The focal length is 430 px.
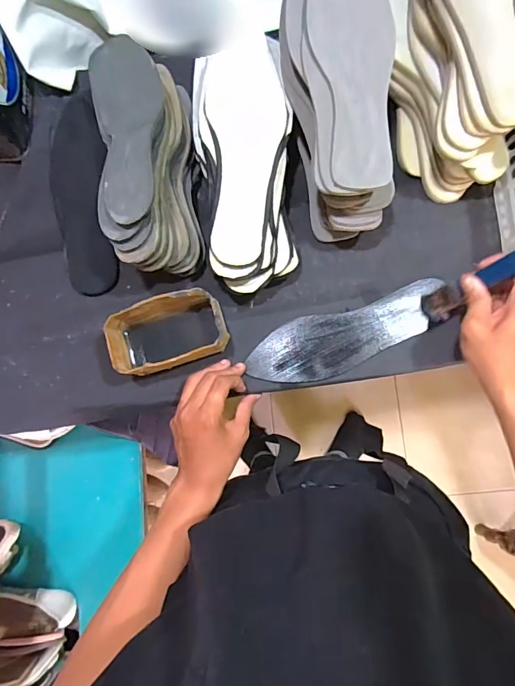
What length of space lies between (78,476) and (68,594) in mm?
196

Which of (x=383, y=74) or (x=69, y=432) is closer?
(x=383, y=74)

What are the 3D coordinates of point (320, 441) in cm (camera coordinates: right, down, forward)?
(19.7, 30.8, 134.5)

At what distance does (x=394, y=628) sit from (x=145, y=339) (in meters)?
0.443

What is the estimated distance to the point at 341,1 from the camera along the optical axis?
0.438 metres

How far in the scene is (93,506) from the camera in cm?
79.3

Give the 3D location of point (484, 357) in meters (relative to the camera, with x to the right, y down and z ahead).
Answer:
(0.217, 0.014, 0.411)

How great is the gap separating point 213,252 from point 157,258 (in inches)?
2.43

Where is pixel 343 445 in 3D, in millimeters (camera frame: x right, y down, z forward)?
(263, 312, 1311)

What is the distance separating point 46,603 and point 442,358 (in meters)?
0.750

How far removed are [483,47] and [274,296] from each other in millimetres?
320

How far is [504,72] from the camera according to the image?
40.9 cm

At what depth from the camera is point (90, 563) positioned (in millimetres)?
770

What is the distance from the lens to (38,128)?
1.842 ft

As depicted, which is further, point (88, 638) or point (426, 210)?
point (426, 210)

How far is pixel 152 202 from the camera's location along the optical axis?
1.391 feet

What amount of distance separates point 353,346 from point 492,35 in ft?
1.094

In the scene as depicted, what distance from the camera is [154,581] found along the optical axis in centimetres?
40.8

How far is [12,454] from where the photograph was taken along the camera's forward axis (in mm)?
801

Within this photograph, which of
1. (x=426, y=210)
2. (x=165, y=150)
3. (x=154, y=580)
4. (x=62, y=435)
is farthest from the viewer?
(x=62, y=435)

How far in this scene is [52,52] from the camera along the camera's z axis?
0.546 metres

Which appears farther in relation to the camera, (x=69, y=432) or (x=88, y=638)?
(x=69, y=432)

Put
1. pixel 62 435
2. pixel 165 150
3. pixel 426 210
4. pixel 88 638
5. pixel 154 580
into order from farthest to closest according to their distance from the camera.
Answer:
pixel 62 435 → pixel 426 210 → pixel 165 150 → pixel 154 580 → pixel 88 638
